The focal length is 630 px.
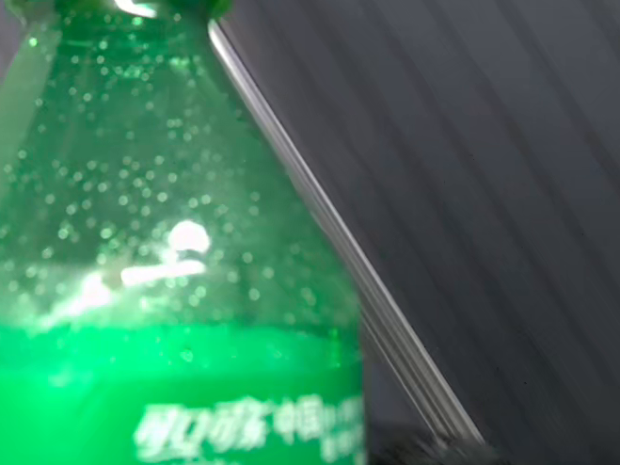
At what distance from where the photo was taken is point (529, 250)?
30.35 inches

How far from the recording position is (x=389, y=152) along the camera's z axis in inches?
31.37

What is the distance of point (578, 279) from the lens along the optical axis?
2.493 ft

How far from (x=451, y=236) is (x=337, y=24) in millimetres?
263

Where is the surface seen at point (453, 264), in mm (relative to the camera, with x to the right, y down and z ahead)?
(151, 30, 840)

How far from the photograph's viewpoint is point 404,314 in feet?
3.084

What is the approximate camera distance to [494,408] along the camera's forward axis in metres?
0.941

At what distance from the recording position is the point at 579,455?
0.899m

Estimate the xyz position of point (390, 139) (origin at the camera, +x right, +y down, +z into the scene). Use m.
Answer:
(0.081, -0.101, 0.785)

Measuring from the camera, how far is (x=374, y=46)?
0.725 m

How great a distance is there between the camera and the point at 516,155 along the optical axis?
2.335 ft

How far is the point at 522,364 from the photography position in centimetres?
86.9

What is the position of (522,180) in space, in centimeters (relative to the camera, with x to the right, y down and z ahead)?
(19.4, -5.3, 72.5)
